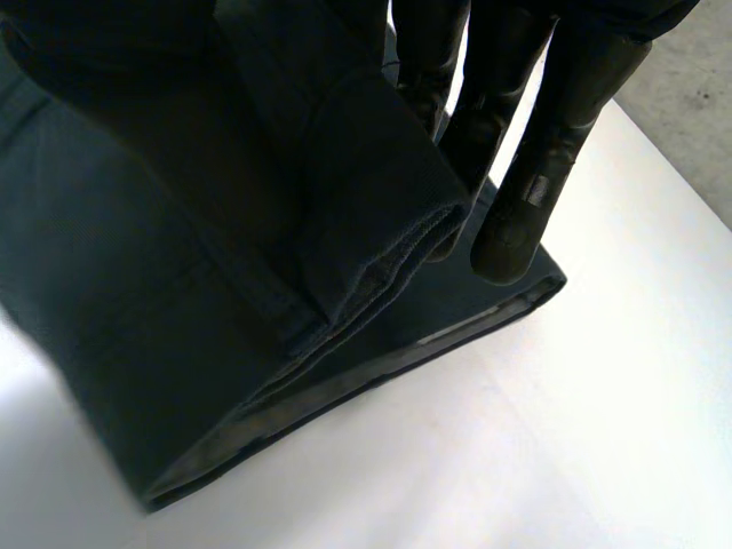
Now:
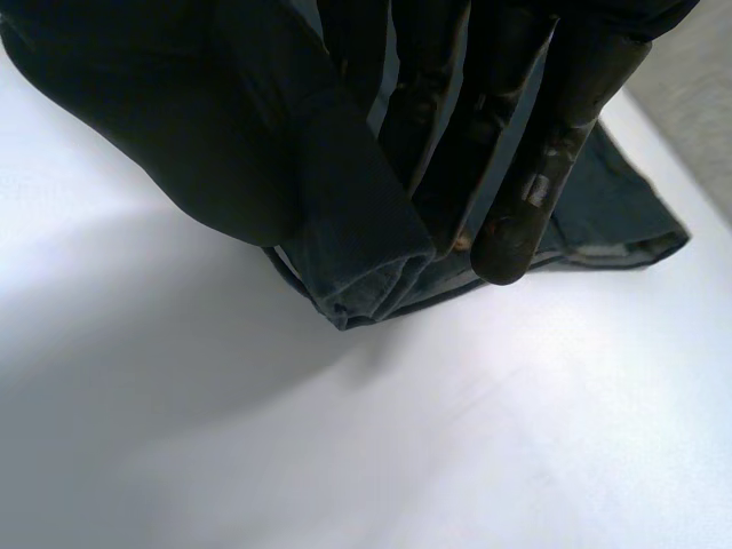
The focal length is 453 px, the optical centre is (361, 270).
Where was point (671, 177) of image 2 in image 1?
[629, 141]
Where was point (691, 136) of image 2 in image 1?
[646, 101]
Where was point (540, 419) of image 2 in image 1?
[488, 346]
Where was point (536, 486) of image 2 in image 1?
[486, 395]
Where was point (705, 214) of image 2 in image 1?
[662, 172]
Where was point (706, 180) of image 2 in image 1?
[663, 140]
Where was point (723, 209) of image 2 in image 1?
[680, 166]
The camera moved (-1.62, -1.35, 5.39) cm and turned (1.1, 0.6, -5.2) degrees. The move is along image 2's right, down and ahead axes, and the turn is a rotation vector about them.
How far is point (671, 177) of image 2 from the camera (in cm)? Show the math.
In image 1: (629, 141)
Lens distortion: small
Corrected for the turn = (629, 141) rotated by (-1.1, -0.6, 5.2) degrees = (631, 175)
Shift in x = 631 - 671 = -40 px
Pixels from centre = 631 - 361 = 270 px
Depth = (focal length * move right - pixels from centre * move ahead) / shift = (453 * (-1.62) - 270 * 5.39) / (-40) = (-733.86 - 1455.3) / (-40) = -2189.16 / (-40) = 54.7 cm
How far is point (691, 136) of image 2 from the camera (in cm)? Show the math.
In image 1: (646, 101)
Lens distortion: small
Corrected for the turn = (646, 101) rotated by (-1.1, -0.6, 5.2) degrees = (651, 138)
Shift in x = 651 - 691 = -40 px
Pixels from centre = 651 - 361 = 290 px
Depth = (focal length * move right - pixels from centre * move ahead) / shift = (453 * (-1.62) - 290 * 5.39) / (-40) = (-733.86 - 1563.1) / (-40) = -2296.96 / (-40) = 57.4 cm
